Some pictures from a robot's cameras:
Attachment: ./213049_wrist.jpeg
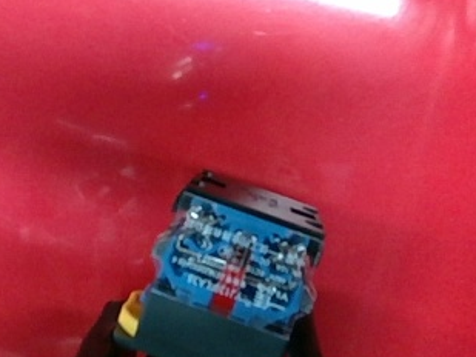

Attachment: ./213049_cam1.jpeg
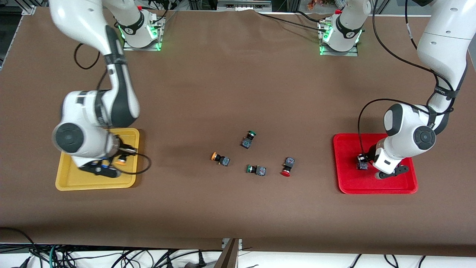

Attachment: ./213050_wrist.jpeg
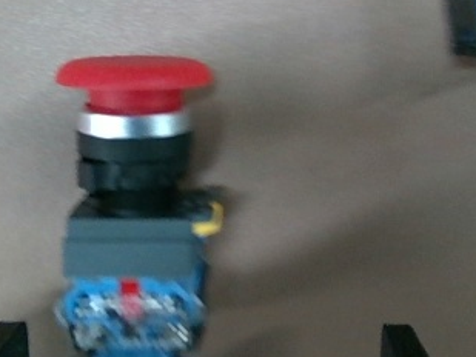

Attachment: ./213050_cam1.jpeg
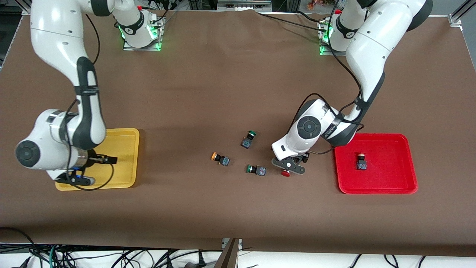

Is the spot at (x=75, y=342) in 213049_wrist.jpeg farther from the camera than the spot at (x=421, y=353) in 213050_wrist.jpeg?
yes
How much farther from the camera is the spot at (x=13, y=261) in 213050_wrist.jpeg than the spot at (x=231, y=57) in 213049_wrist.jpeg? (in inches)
1.1
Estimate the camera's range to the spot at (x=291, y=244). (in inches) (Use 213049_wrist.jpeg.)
5.3
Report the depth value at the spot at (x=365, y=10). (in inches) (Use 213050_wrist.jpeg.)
6.5
